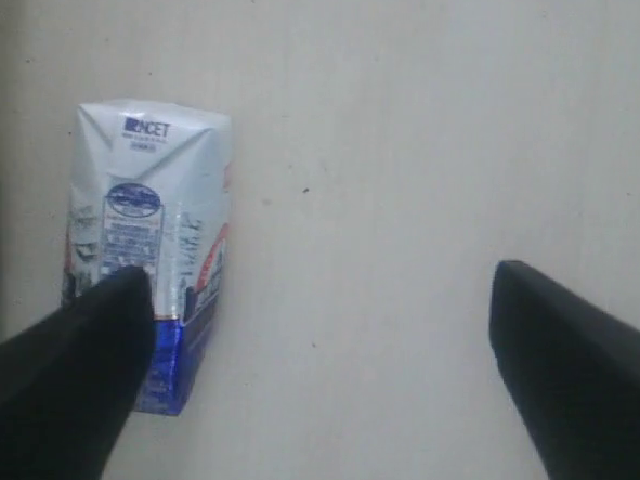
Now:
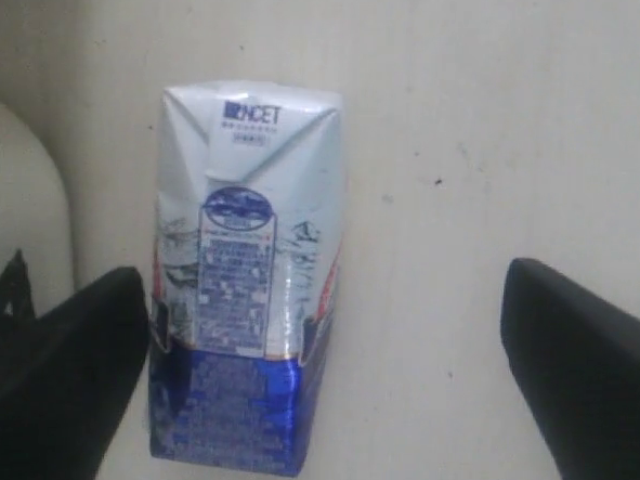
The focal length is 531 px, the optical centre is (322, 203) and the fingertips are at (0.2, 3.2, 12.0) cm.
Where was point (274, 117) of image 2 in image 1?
[164, 131]
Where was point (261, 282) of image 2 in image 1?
[151, 258]
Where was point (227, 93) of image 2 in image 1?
[129, 111]
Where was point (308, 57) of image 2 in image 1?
[203, 84]
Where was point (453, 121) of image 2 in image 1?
[317, 145]
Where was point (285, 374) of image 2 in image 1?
[169, 331]
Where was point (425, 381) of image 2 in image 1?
[295, 352]
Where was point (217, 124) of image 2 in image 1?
[118, 134]
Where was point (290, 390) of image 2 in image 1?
[174, 344]
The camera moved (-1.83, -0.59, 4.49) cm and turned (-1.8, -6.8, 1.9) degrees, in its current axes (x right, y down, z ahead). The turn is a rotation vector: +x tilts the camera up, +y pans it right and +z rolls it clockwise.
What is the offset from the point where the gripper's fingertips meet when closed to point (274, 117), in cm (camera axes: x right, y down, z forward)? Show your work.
In image 1: (164, 131)
Lens distortion: small
Corrected for the turn = (164, 131) rotated by (1.8, 6.8, -1.9) degrees = (228, 120)
Parallax in x = 228 - 274 = -46 px
Pixels from centre = 228 - 322 = -94 px
Depth = (focal length * move right - pixels from centre * move ahead) / parallax = (531 * (-1.83) - (-94) * 4.49) / (-46) = (-971.73 - (-422.06)) / (-46) = -549.67 / (-46) = 11.9 cm
Right of the camera = (x - centre x) * depth / focal length = (274 - 322) * 11.9 / 531 = -1.1 cm
Down from the camera = (y - centre y) * depth / focal length = (117 - 203) * 11.9 / 531 = -1.9 cm
Offset = (right, down, depth) - fingertips = (-1.1, -1.9, 11.9) - (0.2, 3.2, 12.0) = (-1.3, -5.1, -0.1) cm
If I closed now, would that point be between the fingertips? no
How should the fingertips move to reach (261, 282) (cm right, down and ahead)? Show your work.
In image 1: (151, 258)
Lens distortion: small
Corrected for the turn = (151, 258) rotated by (1.8, 6.8, -1.9) degrees = (220, 244)
Parallax in x = 220 - 261 = -41 px
Pixels from centre = 220 - 322 = -102 px
Depth = (focal length * move right - pixels from centre * move ahead) / parallax = (531 * (-1.83) - (-102) * 4.49) / (-41) = (-971.73 - (-457.98)) / (-41) = -513.75 / (-41) = 12.5 cm
Right of the camera = (x - centre x) * depth / focal length = (261 - 322) * 12.5 / 531 = -1.4 cm
Down from the camera = (y - centre y) * depth / focal length = (282 - 203) * 12.5 / 531 = 1.9 cm
Offset = (right, down, depth) - fingertips = (-1.4, 1.9, 12.5) - (0.2, 3.2, 12.0) = (-1.6, -1.3, 0.5) cm
If I closed now, would that point be between the fingertips? maybe
